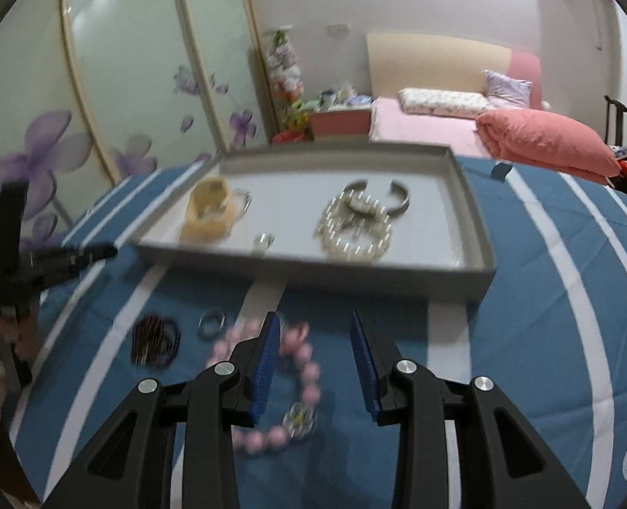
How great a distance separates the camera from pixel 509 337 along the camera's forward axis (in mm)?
129

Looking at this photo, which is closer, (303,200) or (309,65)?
(303,200)

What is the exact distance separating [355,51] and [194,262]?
83.93 inches

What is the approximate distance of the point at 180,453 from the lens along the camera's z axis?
10.7 cm

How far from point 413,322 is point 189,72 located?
1.62 metres

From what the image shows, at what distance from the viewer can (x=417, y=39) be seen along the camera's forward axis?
1330 millimetres

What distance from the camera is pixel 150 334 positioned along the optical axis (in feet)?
0.56

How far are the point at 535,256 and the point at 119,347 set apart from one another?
0.37 metres

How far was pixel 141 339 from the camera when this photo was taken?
168 millimetres

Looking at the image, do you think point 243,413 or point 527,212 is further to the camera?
point 527,212

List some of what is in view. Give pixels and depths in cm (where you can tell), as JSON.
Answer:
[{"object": "open silver cuff", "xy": [404, 202], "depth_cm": 22.9}, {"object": "pink bead bracelet", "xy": [291, 380]}]

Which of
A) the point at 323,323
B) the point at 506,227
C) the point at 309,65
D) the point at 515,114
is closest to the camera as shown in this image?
the point at 323,323

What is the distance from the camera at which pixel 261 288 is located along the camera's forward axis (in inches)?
7.67

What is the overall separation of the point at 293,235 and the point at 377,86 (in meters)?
1.99

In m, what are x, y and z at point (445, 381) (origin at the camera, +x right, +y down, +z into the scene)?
(0.044, 0.042, 0.072)

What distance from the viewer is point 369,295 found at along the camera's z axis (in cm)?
17.3

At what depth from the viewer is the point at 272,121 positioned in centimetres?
209.4

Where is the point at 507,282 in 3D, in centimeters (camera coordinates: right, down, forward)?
(14.7, 2.2, 15.9)
